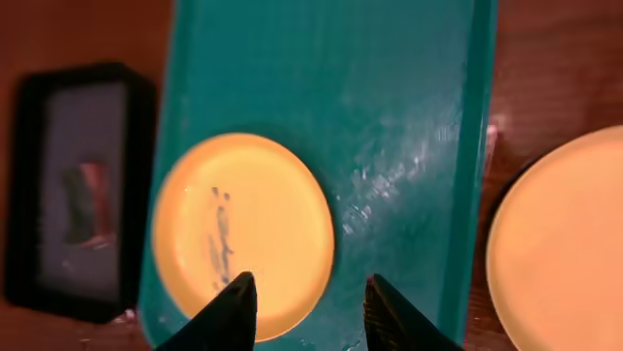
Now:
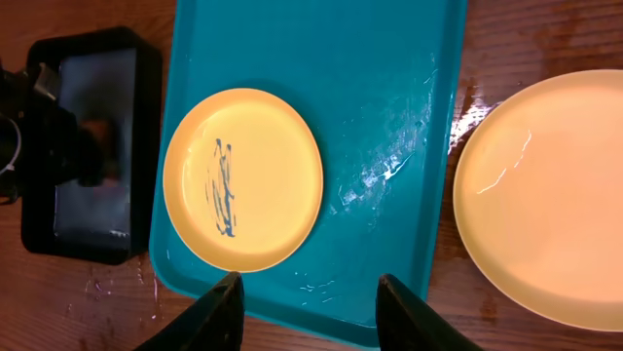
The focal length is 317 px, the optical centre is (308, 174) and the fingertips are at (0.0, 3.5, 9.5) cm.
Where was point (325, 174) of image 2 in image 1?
[335, 229]
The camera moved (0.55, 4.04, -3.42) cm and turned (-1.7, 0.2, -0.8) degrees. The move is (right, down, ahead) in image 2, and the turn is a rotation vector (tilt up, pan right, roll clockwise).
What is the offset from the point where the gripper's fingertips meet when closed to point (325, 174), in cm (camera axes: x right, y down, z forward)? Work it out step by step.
Match in image 1: (335, 229)
Lens distortion: small
Without the rotation = (335, 229) rotated by (1.7, -0.2, 0.8) degrees = (333, 220)
Disparity in y = 220 - 174 = 46 px
Pixels from centre = 220 - 174 = 46 px
Depth = (focal length * move down - pixels from centre * move ahead) / disparity = (317 * 4.04 - 46 * (-3.42)) / 46 = (1280.68 - (-157.32)) / 46 = 1438 / 46 = 31.3 cm
Right of the camera = (x - centre x) * depth / focal length = (325 - 308) * 31.3 / 317 = 1.7 cm
Down from the camera = (y - centre y) * depth / focal length = (174 - 174) * 31.3 / 317 = 0.0 cm
Offset = (right, down, depth) - fingertips = (1.7, 0.0, 31.3) - (0.0, 3.5, 9.5) = (1.7, -3.5, 21.8) cm
Would the fingertips close on that exact spot? no
